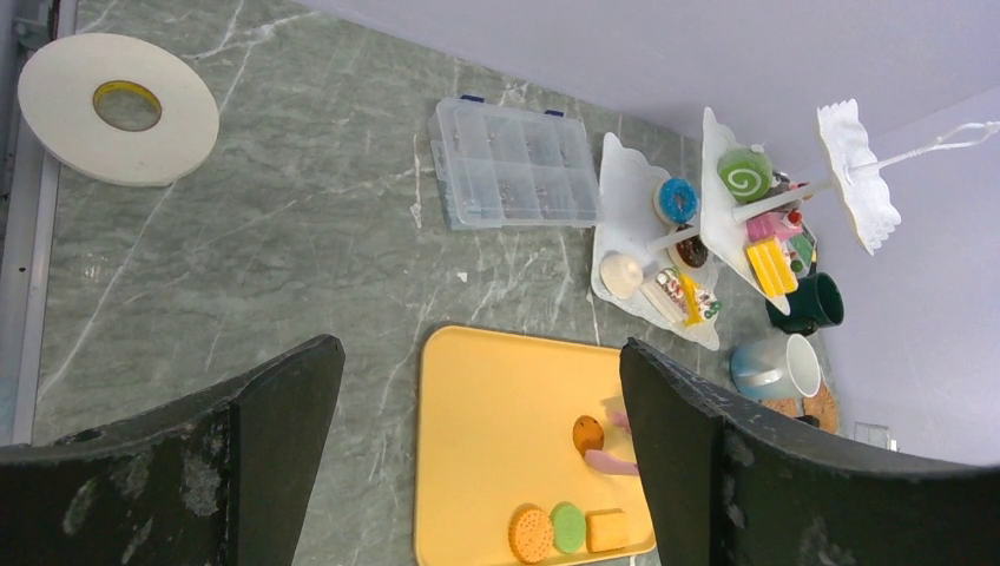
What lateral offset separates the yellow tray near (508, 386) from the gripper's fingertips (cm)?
From here, 1.5 centimeters to the right.
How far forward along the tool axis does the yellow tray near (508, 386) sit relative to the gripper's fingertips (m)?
0.167 meters more.
